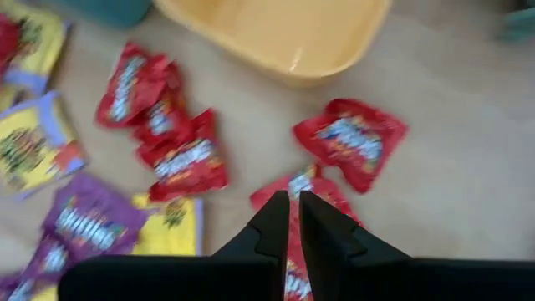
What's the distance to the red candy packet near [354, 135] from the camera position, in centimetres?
I'd estimate 21.1 cm.

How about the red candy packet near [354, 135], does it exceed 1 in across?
yes

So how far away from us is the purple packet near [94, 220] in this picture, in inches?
9.3 in or so.

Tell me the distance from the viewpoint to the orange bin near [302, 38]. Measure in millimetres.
About 230 mm.

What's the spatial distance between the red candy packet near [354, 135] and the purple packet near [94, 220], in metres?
The distance is about 0.233 m.

